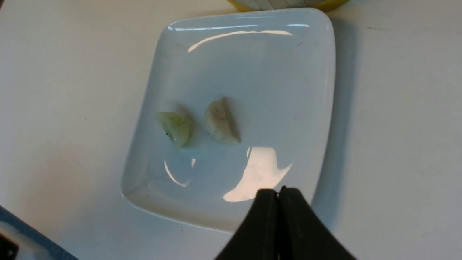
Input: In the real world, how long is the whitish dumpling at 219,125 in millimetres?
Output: Around 49 mm.
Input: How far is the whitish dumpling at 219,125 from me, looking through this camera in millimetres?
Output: Around 386 mm.
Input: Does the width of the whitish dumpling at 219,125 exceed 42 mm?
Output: No.
